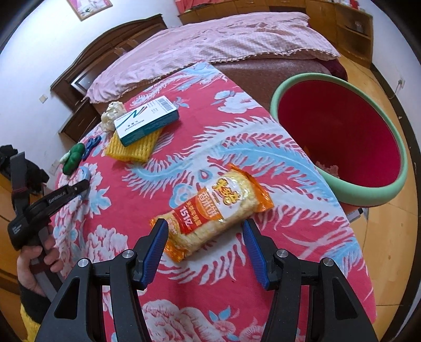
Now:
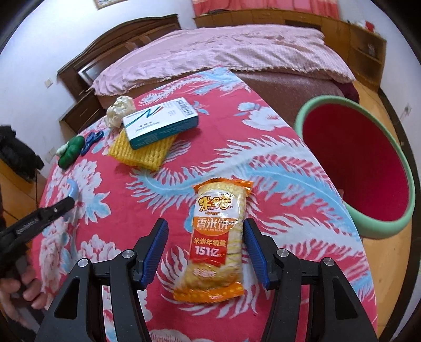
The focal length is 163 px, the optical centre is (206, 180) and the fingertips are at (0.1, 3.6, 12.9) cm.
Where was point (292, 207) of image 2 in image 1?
[263, 177]
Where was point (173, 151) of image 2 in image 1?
[159, 143]
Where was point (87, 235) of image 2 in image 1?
[93, 227]
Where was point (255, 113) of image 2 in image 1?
[230, 99]
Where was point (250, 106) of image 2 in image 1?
[226, 94]
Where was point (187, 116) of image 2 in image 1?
[167, 111]
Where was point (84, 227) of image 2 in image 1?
[90, 220]
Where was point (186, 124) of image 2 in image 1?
[167, 118]
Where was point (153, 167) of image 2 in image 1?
[142, 159]
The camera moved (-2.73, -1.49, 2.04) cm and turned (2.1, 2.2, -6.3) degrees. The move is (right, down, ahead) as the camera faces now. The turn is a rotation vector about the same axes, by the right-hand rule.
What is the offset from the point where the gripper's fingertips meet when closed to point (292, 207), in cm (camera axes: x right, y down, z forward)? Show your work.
In image 1: (263, 177)
Lens distortion: too large to triangulate
Depth by eye ≈ 12.1 cm
Right of the camera ≈ 7.2 cm
Down from the camera ≈ 2.3 cm
Offset = (right, down, depth) − fingertips = (7.2, 2.3, 12.1) − (0.1, 3.6, 12.9) = (7.1, -1.3, -0.8) cm
Between the fingers? no
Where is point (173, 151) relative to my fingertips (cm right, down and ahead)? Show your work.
In image 1: (159, 143)
Lens distortion: too large to triangulate
Depth by eye ≈ 19.4 cm
Right of the camera = (x − centre x) × depth / focal length = (173 − 206) × 19.4 / 163 = -3.9 cm
Down from the camera = (y − centre y) × depth / focal length = (151 − 180) × 19.4 / 163 = -3.5 cm
Offset = (right, down, depth) − fingertips = (-3.9, -3.5, 19.4) − (0.1, 3.6, 12.9) = (-4.0, -7.1, 6.5) cm
Between the fingers? no
